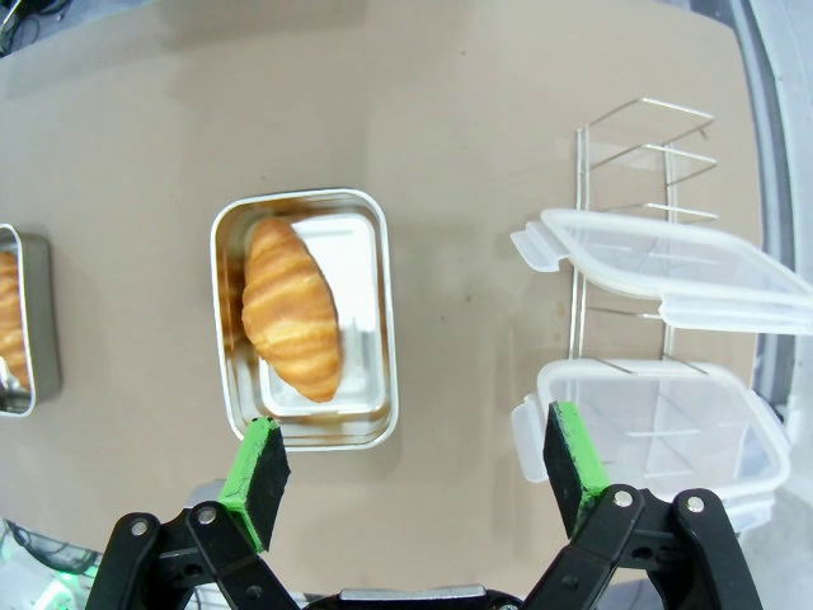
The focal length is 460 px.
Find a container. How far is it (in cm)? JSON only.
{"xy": [339, 223], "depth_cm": 36.3}
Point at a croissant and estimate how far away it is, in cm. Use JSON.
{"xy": [288, 308], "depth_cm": 32.3}
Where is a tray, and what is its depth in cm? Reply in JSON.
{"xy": [29, 248], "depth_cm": 32.8}
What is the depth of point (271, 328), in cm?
32.2
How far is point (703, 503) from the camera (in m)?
0.080
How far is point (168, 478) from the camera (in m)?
0.387
